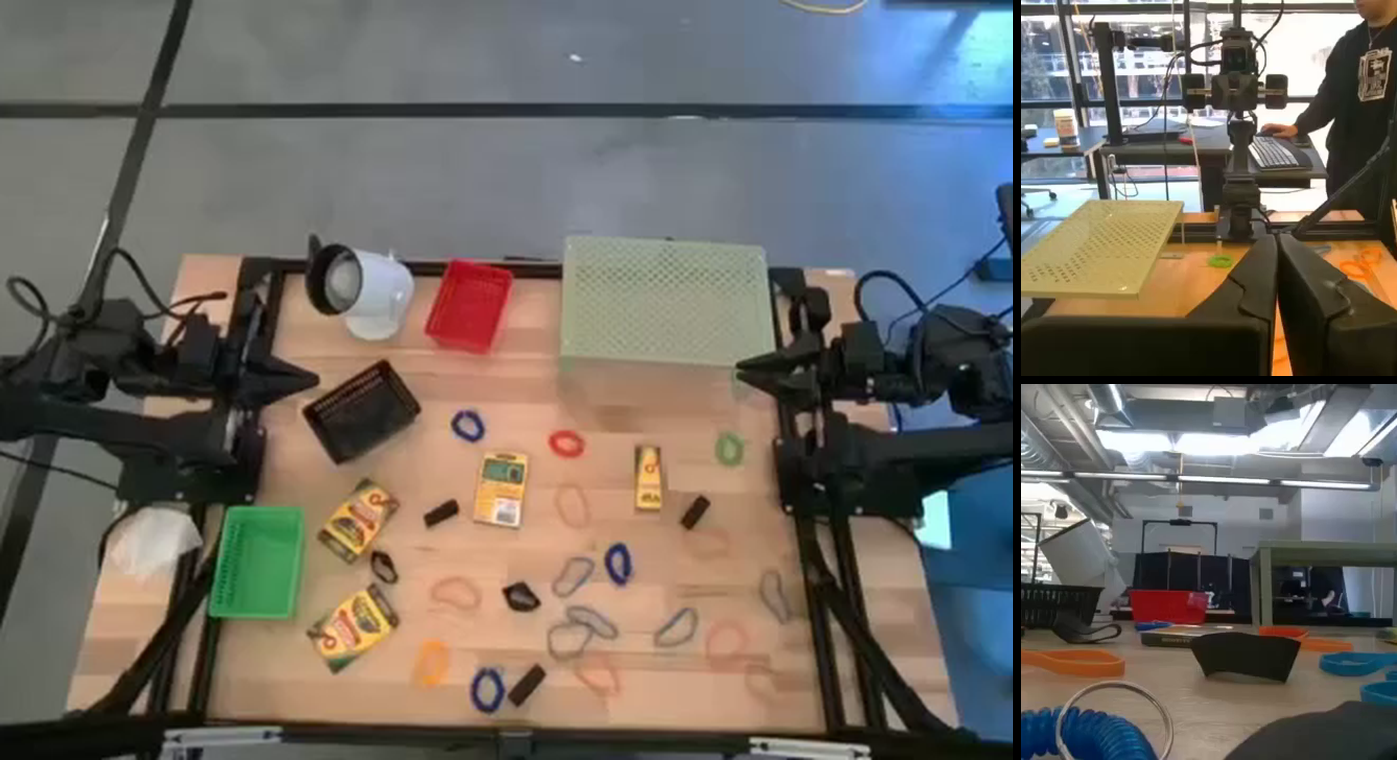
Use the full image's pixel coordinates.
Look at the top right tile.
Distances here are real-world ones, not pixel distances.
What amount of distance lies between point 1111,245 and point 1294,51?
278.8cm

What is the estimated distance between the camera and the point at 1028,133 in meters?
1.98

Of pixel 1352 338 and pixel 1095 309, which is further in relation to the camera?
pixel 1095 309

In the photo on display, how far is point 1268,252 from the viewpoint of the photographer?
0.09 m

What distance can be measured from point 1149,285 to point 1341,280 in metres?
0.66

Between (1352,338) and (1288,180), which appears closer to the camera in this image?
(1352,338)

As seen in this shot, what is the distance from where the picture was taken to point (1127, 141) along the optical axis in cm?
119.8

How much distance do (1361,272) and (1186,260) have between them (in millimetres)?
381

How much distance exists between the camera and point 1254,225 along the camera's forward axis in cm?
84.9

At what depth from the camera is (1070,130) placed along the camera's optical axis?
1891 mm

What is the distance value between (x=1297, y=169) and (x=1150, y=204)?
0.55 m

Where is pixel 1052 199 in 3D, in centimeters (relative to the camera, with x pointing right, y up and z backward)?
(-120.6, -9.4, -275.4)

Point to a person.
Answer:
[1382, 78]

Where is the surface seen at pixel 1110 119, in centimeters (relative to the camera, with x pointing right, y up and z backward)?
(-32.7, 22.9, -117.2)

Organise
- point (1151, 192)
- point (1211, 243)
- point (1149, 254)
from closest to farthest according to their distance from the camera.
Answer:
point (1149, 254) → point (1211, 243) → point (1151, 192)

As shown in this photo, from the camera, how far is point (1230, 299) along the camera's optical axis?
0.06m

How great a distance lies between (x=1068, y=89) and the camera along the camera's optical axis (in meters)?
3.02

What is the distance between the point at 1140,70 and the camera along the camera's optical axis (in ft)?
9.47
